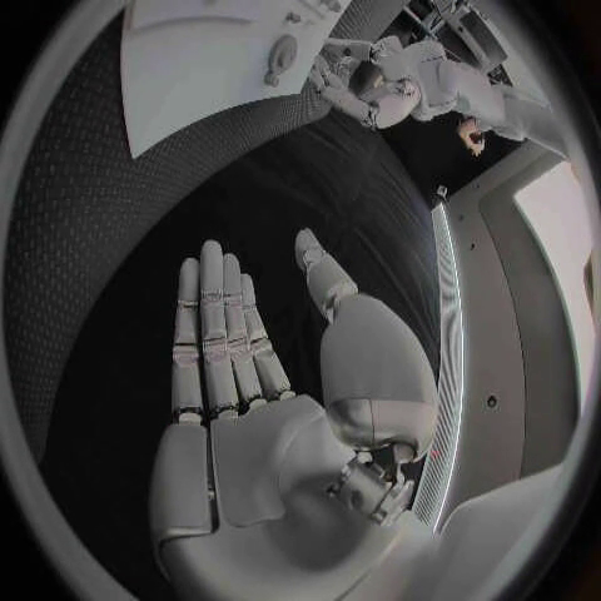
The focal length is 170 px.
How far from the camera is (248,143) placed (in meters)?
0.314

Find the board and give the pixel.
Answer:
[189, 69]

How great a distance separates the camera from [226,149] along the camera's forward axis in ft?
0.857

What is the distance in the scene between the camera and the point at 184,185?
0.734 feet

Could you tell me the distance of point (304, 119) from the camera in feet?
1.569

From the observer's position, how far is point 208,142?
20.6 cm

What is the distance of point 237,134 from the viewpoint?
10.08 inches
